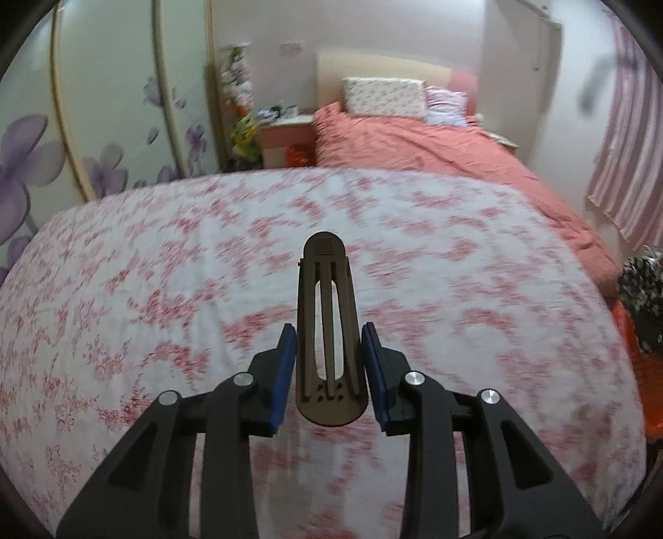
What is the depth value of the point at (283, 82)? Roughly is fine. -> about 1.68 metres
Find out if the point at (503, 391) is farther than 0.3 metres from the camera -> no
Is it the point at (263, 474) or the point at (474, 388) that's closer to the camera? -> the point at (263, 474)
At what distance from the camera does the point at (230, 204) appear? Roughly is fine. -> about 0.31 metres
If you measured straight from the point at (283, 82) to the point at (263, 474) with a ruler, what would you get? Roughly is fine. -> about 2.34 metres
Checking: how far is the point at (421, 264) from my camera right now? Roughly is fine. -> about 0.24 metres
